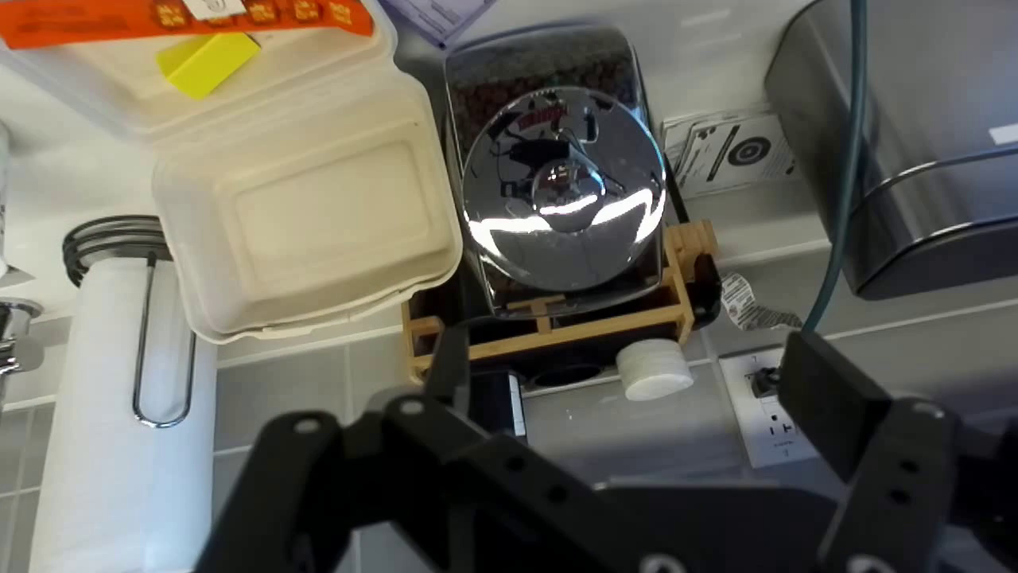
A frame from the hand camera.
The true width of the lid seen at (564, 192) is 0.13 m.
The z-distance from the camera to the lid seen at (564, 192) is 0.36 m.
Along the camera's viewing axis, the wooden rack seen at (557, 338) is 0.51 m out.
